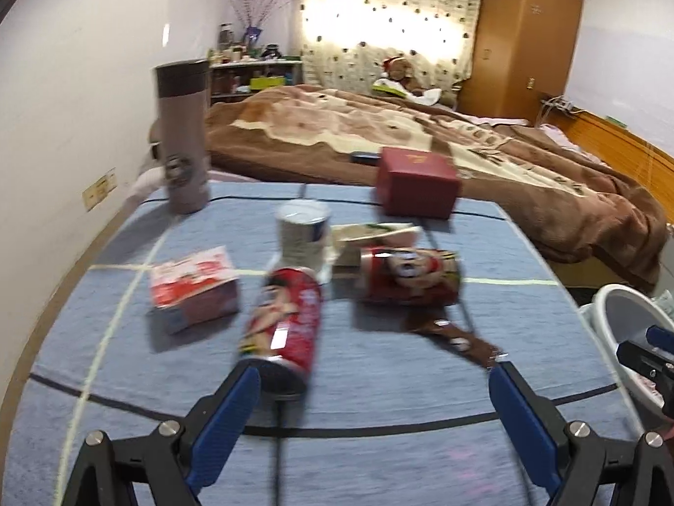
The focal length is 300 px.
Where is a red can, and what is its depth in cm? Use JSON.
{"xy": [280, 338], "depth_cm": 16.8}
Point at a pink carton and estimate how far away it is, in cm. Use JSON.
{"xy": [195, 289], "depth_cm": 20.0}
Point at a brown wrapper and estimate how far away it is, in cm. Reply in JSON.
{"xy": [424, 323], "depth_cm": 25.6}
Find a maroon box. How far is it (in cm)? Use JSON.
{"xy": [416, 182], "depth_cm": 36.0}
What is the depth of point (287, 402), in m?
0.184
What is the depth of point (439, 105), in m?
2.111
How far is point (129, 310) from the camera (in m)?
0.206
